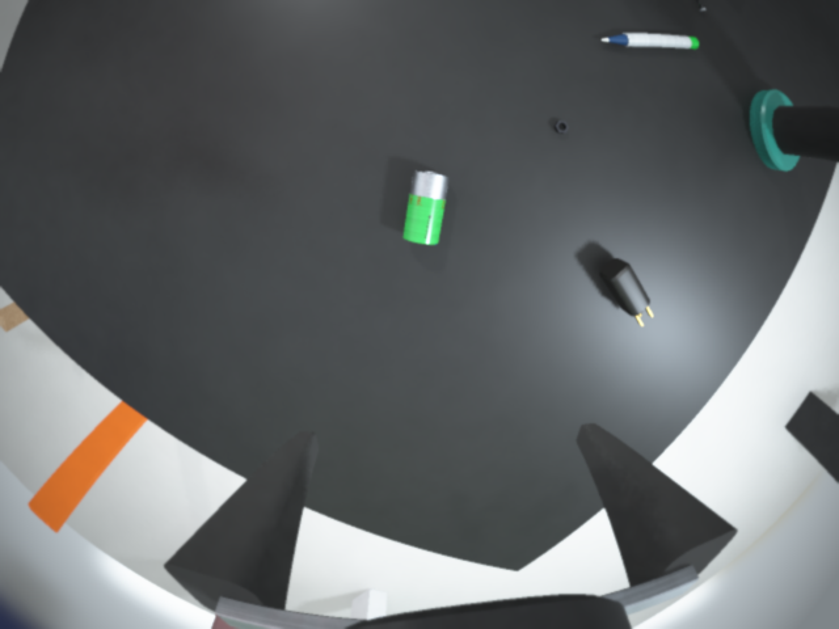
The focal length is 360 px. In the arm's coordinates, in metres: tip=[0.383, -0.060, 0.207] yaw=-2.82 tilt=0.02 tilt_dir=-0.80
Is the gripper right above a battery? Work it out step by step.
Battery: pixel (425, 207)
Where the gripper would land: (433, 293)
Offset right in the picture: about -0.008 m
Offset up in the picture: about 0.071 m
Picture right, in the arm's axes = (cos(yaw), sin(yaw)) = (cos(-2.82), sin(-2.82)) = (-0.949, -0.316)
Picture up, in the arm's axes = (-sin(yaw), cos(yaw)) = (0.316, -0.949)
Move = offset right * picture right + offset up * picture up = -0.008 * (-0.949, -0.316) + 0.071 * (0.316, -0.949) = (0.030, -0.065) m
Goal = tip + move = (0.383, -0.060) + (0.030, -0.065) = (0.413, -0.125) m
Distance to move = sqrt(0.030^2 + (-0.065)^2) = 0.072 m
Lined up (within 0.02 m)? 0.072 >= 0.02, so no
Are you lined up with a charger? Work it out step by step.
Charger: pixel (625, 287)
Where the gripper would land: (433, 293)
Offset right in the picture: about 0.155 m
Offset up in the picture: about 0.017 m
Picture right, in the arm's axes = (cos(yaw), sin(yaw)) = (cos(-2.82), sin(-2.82)) = (-0.949, -0.316)
Picture up, in the arm's axes = (-sin(yaw), cos(yaw)) = (0.316, -0.949)
Move = offset right * picture right + offset up * picture up = 0.155 * (-0.949, -0.316) + 0.017 * (0.316, -0.949) = (-0.142, -0.065) m
Goal = tip + move = (0.383, -0.060) + (-0.142, -0.065) = (0.241, -0.125) m
Distance to move = sqrt((-0.142)^2 + (-0.065)^2) = 0.156 m
Lined up (within 0.02 m)? 0.156 >= 0.02, so no
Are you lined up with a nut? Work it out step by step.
Nut: pixel (564, 125)
Where the gripper would land: (433, 293)
Offset right in the picture: about 0.100 m
Offset up in the picture: about 0.141 m
Picture right, in the arm's axes = (cos(yaw), sin(yaw)) = (cos(-2.82), sin(-2.82)) = (-0.949, -0.316)
Picture up, in the arm's axes = (-sin(yaw), cos(yaw)) = (0.316, -0.949)
Move = offset right * picture right + offset up * picture up = 0.100 * (-0.949, -0.316) + 0.141 * (0.316, -0.949) = (-0.050, -0.165) m
Goal = tip + move = (0.383, -0.060) + (-0.050, -0.165) = (0.333, -0.225) m
Distance to move = sqrt((-0.050)^2 + (-0.165)^2) = 0.172 m
Lined up (within 0.02 m)? 0.172 >= 0.02, so no
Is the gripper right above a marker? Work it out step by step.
Marker: pixel (654, 41)
Where the gripper would land: (433, 293)
Offset right in the picture: about 0.186 m
Offset up in the picture: about 0.234 m
Picture right, in the arm's axes = (cos(yaw), sin(yaw)) = (cos(-2.82), sin(-2.82)) = (-0.949, -0.316)
Picture up, in the arm's axes = (-sin(yaw), cos(yaw)) = (0.316, -0.949)
Move = offset right * picture right + offset up * picture up = 0.186 * (-0.949, -0.316) + 0.234 * (0.316, -0.949) = (-0.103, -0.281) m
Goal = tip + move = (0.383, -0.060) + (-0.103, -0.281) = (0.280, -0.341) m
Distance to move = sqrt((-0.103)^2 + (-0.281)^2) = 0.299 m
Lined up (within 0.02 m)? 0.299 >= 0.02, so no
